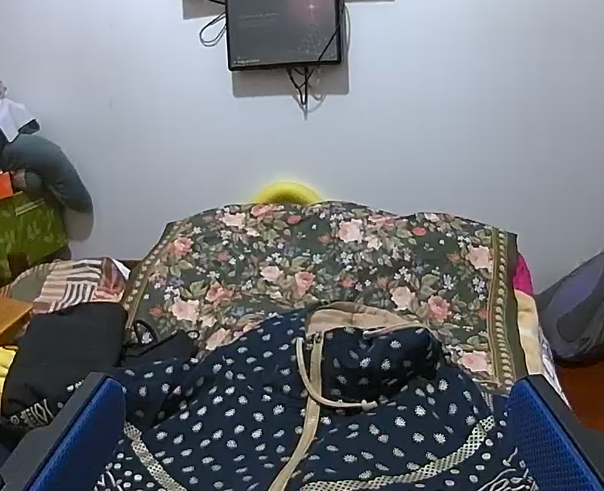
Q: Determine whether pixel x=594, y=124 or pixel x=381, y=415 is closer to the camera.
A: Pixel x=381, y=415.
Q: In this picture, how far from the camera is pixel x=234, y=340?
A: 64.9 centimeters.
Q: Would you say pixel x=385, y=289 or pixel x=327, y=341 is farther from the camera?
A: Pixel x=385, y=289.
